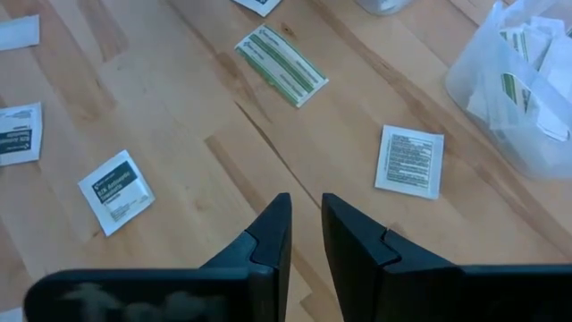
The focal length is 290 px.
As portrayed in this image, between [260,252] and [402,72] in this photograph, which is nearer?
[260,252]

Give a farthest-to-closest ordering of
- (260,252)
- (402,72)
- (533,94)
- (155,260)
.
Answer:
1. (402,72)
2. (155,260)
3. (533,94)
4. (260,252)

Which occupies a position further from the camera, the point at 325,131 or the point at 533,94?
the point at 325,131

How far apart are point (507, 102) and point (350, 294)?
20.6 centimetres

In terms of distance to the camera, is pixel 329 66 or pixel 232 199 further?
pixel 329 66

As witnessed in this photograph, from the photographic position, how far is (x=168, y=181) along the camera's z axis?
0.817 ft

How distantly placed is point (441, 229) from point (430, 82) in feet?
0.42

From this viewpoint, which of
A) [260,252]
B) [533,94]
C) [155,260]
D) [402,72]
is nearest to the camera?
[260,252]

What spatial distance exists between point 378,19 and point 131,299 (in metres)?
0.31

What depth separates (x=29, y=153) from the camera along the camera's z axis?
0.26 metres

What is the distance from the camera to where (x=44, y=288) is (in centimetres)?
3.2

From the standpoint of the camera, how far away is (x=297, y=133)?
10.05 inches

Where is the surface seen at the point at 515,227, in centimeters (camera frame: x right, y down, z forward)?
(18.4, 5.4, 22.8)

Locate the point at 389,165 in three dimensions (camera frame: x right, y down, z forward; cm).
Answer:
(8.8, 0.5, 24.4)

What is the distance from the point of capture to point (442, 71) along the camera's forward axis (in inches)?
10.43

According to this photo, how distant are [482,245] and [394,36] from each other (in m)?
0.20

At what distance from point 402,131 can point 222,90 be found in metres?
0.17

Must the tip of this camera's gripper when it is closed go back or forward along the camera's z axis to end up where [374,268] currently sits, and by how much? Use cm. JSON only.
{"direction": "back", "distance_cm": 4.6}

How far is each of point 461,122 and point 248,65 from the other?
0.649ft

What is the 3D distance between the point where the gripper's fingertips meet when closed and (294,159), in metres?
0.14

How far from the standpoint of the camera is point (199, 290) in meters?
0.03

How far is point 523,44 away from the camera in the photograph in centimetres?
24.4

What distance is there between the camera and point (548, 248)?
0.733 ft

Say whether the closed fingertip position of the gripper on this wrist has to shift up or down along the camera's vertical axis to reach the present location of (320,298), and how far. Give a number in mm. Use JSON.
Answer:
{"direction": "down", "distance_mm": 88}

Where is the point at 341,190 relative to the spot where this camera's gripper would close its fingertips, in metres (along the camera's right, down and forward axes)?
(0.037, 0.007, 0.132)

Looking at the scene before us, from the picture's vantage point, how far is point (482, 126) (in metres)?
0.25

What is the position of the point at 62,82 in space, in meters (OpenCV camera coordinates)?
(-0.214, -0.073, 0.277)
